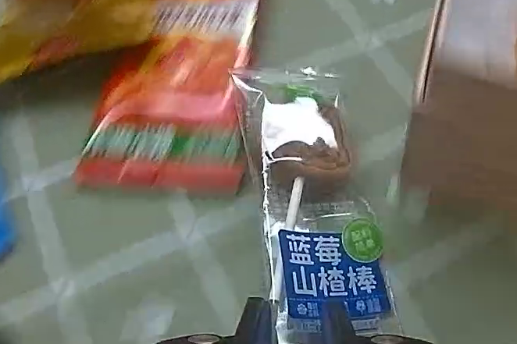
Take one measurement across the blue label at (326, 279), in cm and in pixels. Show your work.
True size: about 2.4 cm
Opposite edges: (283, 281), (383, 278)
Size in the image = sqrt((383 - 283)^2 + (281 - 278)^2) = 100 px
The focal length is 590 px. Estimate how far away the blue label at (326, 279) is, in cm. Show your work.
Distance = focal length * true size / size in the image = 590 * 2.4 / 100 = 14.2 cm
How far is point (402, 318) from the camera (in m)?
0.178
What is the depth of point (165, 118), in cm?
21.6
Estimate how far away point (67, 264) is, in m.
0.193
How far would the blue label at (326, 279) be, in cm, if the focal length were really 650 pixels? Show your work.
Distance = focal length * true size / size in the image = 650 * 2.4 / 100 = 15.6 cm
